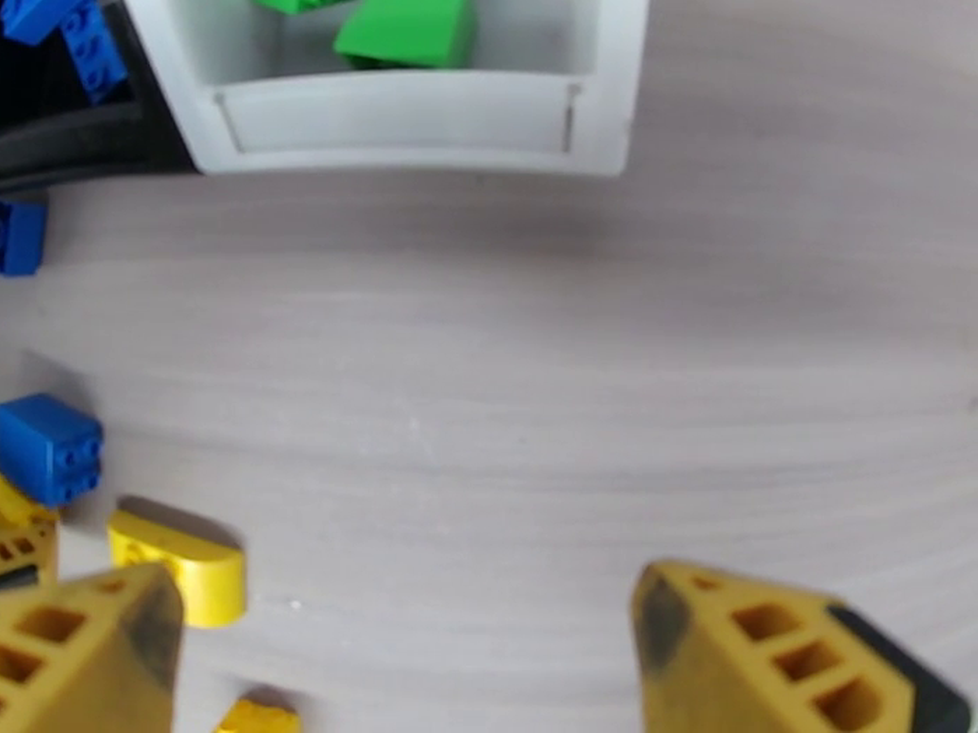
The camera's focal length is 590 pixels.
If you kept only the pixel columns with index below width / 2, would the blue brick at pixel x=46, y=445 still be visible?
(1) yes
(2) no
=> (1)
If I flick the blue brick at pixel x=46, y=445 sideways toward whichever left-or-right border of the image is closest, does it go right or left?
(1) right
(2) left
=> (2)
